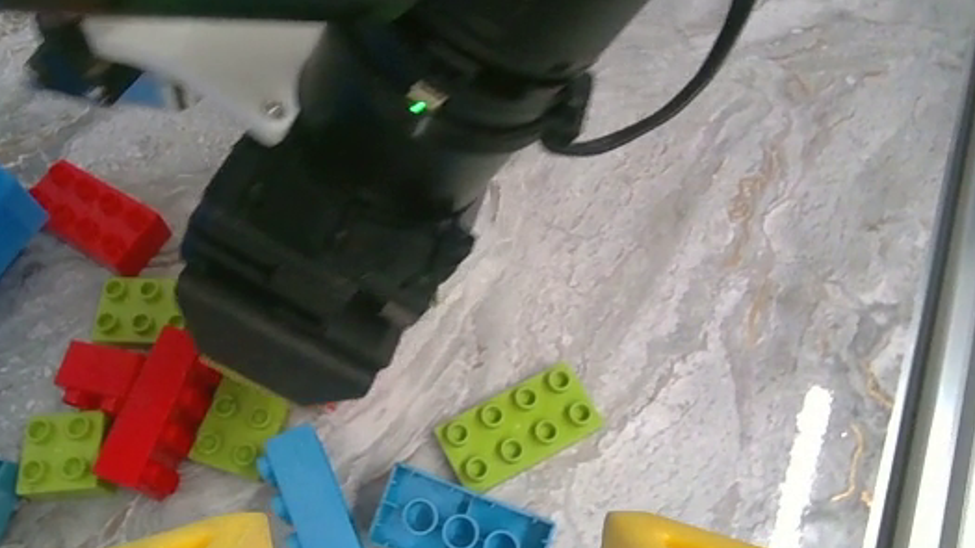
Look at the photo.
- Does the lime brick @ (546, 413) fit in 2 centimetres of space side to side?
- no
- How long does the lime brick @ (546, 413) measure from end to end?
- ~6.3 centimetres
